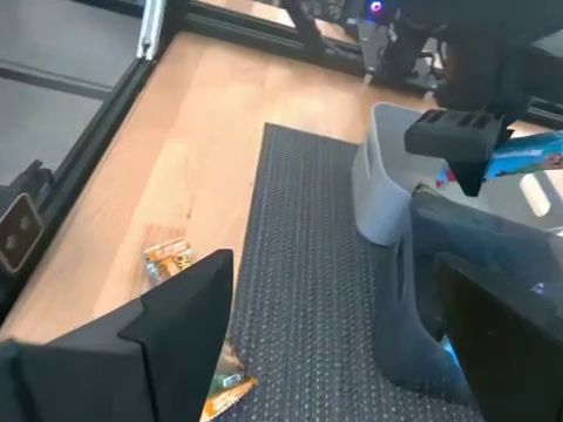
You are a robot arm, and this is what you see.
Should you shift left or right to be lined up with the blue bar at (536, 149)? right
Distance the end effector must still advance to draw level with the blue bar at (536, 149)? approx. 18.4cm
